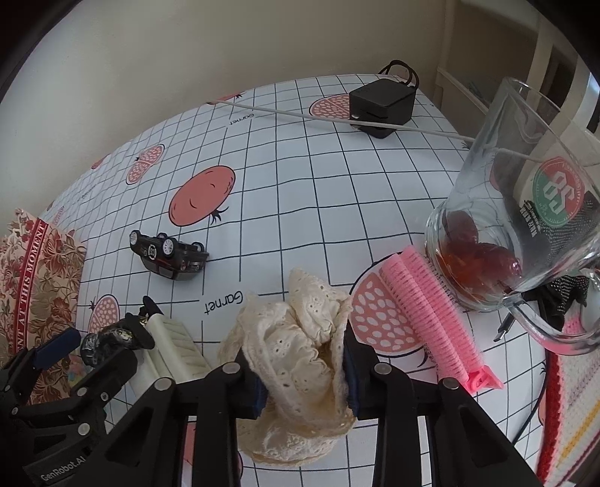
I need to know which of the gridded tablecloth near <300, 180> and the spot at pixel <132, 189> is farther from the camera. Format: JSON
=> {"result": "spot at pixel <132, 189>"}
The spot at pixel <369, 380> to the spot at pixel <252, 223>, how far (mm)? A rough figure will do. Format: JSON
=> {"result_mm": 131}
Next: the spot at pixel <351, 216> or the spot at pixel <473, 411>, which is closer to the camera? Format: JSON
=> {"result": "spot at pixel <473, 411>"}
